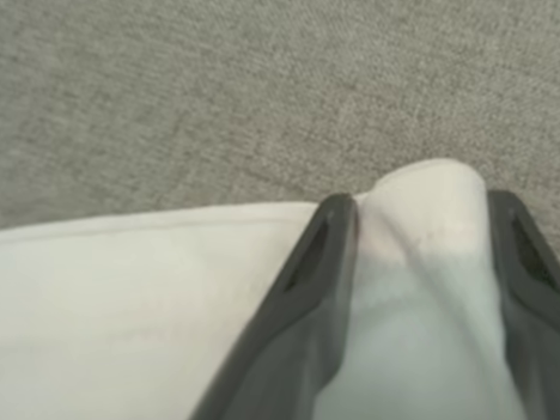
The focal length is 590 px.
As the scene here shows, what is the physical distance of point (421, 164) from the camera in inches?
3.85

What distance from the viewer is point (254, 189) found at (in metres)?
0.101

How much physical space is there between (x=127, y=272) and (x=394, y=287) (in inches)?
1.67

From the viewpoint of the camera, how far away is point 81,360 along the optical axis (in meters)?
0.101

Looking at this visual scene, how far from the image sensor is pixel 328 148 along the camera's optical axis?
0.101 metres

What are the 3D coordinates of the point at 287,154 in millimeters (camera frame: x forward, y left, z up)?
(102, -2, 9)

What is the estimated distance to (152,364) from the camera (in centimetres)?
10.0

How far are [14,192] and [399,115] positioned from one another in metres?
0.064

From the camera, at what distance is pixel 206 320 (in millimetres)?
97

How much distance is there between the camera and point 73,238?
0.102m

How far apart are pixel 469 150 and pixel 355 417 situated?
0.047 meters

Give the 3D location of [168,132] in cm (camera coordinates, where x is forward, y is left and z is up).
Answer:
(10.5, 1.8, 1.3)

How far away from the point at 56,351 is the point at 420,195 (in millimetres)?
62

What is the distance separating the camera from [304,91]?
10.5cm

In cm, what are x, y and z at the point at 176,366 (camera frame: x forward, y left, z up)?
(9.9, 1.5, -2.4)

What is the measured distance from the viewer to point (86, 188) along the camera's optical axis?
0.104 m

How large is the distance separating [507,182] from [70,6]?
0.085m

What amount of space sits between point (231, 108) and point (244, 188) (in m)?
0.015
